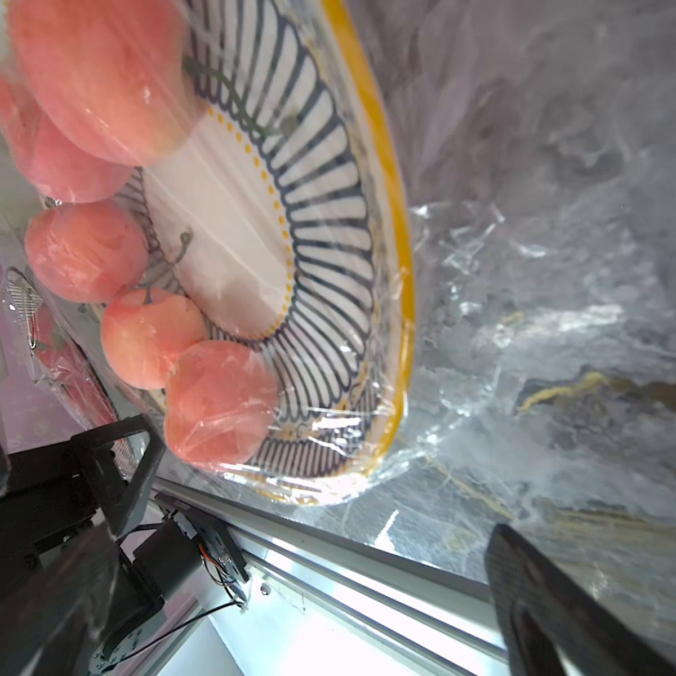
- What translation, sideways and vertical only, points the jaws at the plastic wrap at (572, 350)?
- 6.6 centimeters right, then 4.3 centimeters up.
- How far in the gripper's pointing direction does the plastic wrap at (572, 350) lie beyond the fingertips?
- About 1.8 centimeters.
